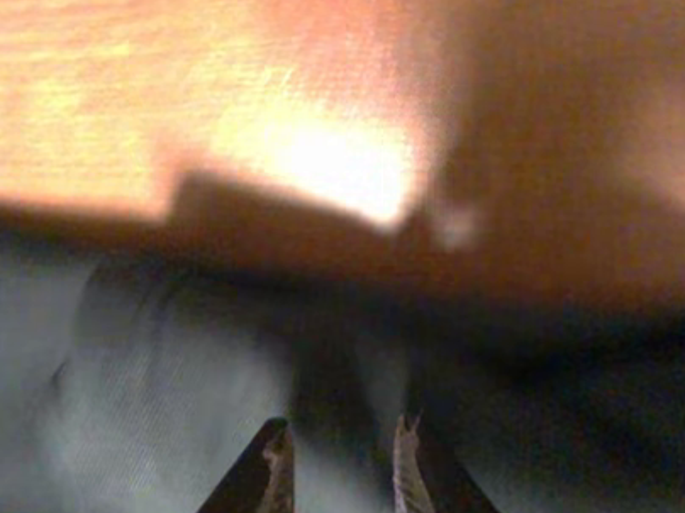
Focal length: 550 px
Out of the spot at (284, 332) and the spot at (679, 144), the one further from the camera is the spot at (284, 332).
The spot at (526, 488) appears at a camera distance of 11 centimetres.
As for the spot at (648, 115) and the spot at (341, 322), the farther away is the spot at (341, 322).
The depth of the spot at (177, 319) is 13 centimetres.
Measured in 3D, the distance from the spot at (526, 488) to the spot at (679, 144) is 7 centimetres.
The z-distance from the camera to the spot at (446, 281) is 12 centimetres.
